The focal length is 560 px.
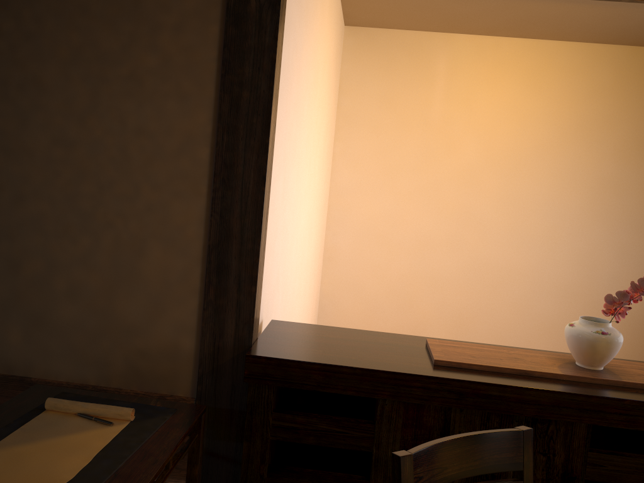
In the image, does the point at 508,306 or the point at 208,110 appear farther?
the point at 508,306

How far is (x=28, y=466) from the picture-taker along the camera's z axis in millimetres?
1391

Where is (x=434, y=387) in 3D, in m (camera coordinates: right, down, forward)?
(0.36, 0.52, 1.78)

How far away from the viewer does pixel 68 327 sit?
6.55ft

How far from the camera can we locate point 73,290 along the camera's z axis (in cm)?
198

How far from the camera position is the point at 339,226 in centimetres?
544

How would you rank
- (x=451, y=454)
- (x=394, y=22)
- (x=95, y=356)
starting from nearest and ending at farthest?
(x=451, y=454)
(x=95, y=356)
(x=394, y=22)

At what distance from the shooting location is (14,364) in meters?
2.02

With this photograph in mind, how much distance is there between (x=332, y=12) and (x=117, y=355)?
2.92 meters

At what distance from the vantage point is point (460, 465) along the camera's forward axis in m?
1.39

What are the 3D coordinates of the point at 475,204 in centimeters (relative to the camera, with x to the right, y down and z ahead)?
(146, -20, 531)

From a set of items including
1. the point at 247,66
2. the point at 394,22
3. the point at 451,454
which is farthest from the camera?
the point at 394,22

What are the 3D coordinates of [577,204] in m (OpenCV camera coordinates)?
(2.40, -0.20, 5.23)

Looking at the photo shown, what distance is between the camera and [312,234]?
13.6 ft

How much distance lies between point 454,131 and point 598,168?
137 cm

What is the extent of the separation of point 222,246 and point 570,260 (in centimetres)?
431

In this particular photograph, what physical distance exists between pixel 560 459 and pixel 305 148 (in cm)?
202

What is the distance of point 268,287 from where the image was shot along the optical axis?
7.74ft

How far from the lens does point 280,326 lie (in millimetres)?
2210

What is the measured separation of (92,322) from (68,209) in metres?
0.41

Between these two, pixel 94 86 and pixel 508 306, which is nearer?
pixel 94 86

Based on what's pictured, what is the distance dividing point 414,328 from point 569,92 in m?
2.65

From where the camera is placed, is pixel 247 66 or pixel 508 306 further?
pixel 508 306
